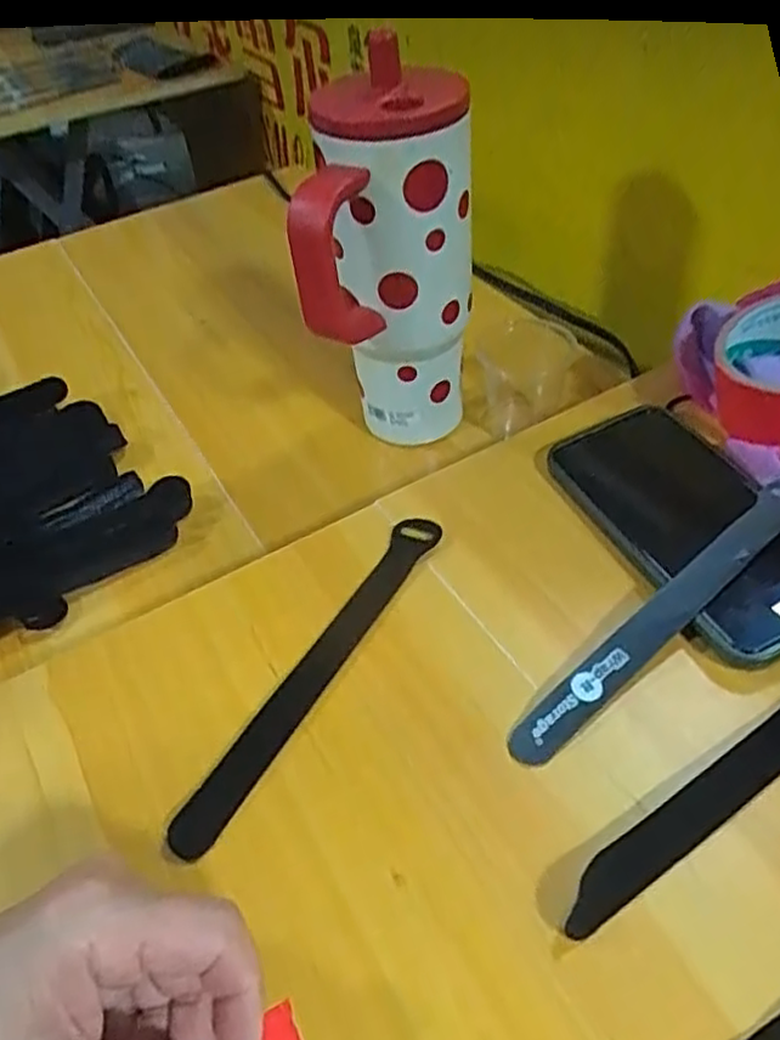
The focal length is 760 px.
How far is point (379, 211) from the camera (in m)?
0.404
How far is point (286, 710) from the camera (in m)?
0.352
